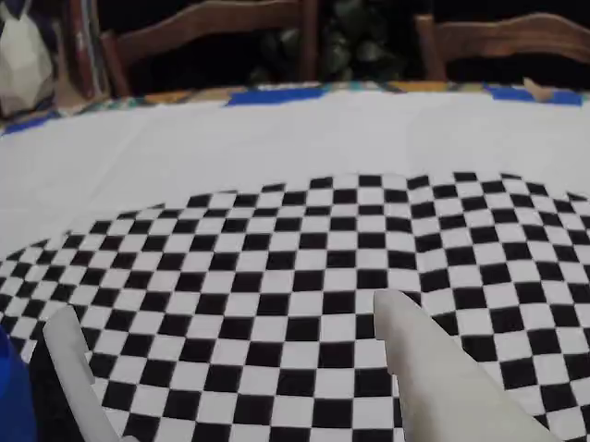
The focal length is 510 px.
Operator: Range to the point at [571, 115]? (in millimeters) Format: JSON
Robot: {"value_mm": 499}
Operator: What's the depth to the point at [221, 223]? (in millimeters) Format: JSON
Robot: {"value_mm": 383}
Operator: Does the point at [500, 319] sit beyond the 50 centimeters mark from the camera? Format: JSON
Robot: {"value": false}
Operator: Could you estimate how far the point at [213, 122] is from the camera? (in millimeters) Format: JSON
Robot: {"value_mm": 546}
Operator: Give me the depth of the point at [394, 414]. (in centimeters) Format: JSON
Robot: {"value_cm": 23.1}
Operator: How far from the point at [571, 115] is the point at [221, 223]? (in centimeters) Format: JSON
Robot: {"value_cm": 41.1}
